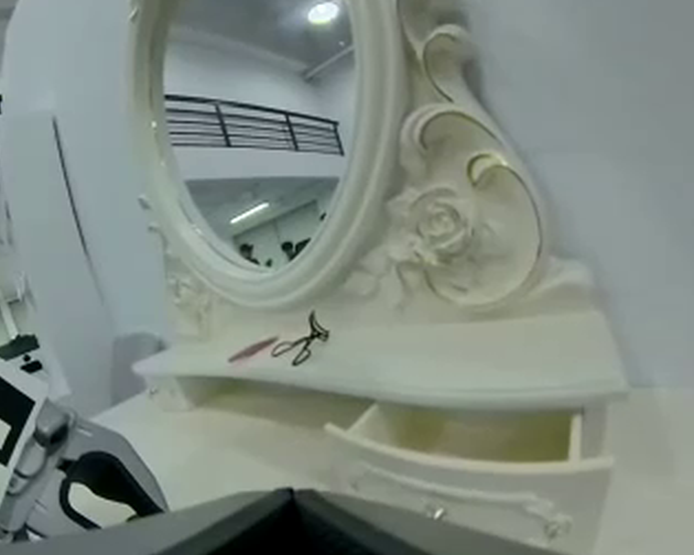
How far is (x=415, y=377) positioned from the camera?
23.8 cm

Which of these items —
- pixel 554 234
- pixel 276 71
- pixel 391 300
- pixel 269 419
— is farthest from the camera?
pixel 276 71

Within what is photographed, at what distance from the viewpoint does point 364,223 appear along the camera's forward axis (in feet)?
1.15

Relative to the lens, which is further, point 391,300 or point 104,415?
point 104,415

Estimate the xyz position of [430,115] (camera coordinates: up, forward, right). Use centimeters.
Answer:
(14.4, 28.8, 7.6)

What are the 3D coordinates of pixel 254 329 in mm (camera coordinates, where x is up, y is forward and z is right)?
(-80, 500, -144)

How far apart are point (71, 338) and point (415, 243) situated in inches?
50.23

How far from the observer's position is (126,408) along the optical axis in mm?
580

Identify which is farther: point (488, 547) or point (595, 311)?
point (595, 311)

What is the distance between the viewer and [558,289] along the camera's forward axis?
0.881 feet

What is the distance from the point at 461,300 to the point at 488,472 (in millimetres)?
194

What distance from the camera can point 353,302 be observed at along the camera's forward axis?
394 mm

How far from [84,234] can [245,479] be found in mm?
1244

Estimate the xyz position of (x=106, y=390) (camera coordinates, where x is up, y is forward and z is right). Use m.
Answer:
(-0.417, 1.019, -0.912)

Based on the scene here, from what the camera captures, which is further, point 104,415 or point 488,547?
point 104,415

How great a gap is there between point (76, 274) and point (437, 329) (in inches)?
51.55

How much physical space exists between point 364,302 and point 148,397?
1.848 feet

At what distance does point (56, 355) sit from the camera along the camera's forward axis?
914 mm

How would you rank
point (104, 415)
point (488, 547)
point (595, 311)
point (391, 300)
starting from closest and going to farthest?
1. point (488, 547)
2. point (595, 311)
3. point (391, 300)
4. point (104, 415)

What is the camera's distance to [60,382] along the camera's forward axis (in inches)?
38.06

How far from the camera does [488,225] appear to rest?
11.45 inches

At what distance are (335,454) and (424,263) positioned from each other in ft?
0.63

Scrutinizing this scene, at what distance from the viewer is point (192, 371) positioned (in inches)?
16.46
